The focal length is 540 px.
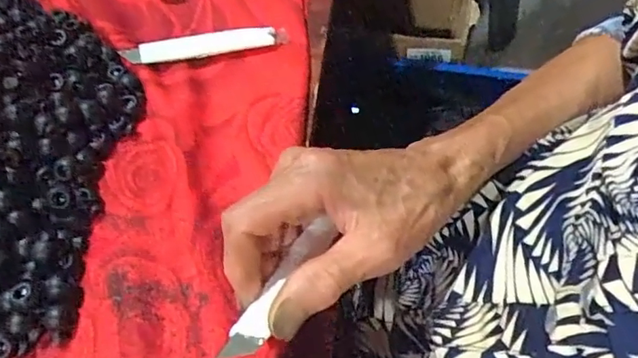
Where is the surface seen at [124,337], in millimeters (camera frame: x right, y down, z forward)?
(-100, 82, 277)

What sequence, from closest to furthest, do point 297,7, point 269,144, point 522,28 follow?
1. point 269,144
2. point 297,7
3. point 522,28

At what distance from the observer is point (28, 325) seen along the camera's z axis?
0.282 metres

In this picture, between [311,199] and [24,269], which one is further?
[24,269]

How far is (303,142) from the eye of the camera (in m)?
0.349

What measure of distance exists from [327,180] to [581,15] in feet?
5.828

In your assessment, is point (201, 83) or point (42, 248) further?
point (201, 83)

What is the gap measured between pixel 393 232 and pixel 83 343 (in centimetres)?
17.5

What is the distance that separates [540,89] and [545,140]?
36 mm

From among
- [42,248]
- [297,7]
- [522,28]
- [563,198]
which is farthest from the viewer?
[522,28]

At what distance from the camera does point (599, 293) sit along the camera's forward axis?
0.202 metres

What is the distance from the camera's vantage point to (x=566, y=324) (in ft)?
0.714

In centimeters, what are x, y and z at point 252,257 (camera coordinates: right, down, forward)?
(-3.0, 3.6, 24.5)

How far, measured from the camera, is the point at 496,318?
256 millimetres

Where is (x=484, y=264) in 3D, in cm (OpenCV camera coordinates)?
(8.5, 4.4, 27.7)

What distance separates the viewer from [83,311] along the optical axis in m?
0.293

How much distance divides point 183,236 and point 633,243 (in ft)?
0.716

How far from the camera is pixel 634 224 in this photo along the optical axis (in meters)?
0.212

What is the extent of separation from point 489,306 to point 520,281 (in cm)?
1.9

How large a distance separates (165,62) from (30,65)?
83mm

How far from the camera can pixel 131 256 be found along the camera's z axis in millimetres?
301

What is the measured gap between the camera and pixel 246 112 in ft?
1.172
